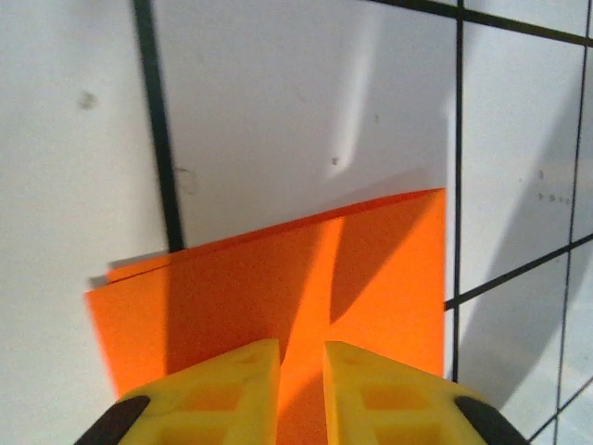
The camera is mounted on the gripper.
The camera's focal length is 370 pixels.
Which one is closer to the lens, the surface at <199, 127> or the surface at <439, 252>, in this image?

surface at <199, 127>

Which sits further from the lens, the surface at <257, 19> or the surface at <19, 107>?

surface at <257, 19>

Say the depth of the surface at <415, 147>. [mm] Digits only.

114

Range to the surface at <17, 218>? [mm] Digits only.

62

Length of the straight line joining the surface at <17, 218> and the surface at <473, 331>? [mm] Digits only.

153

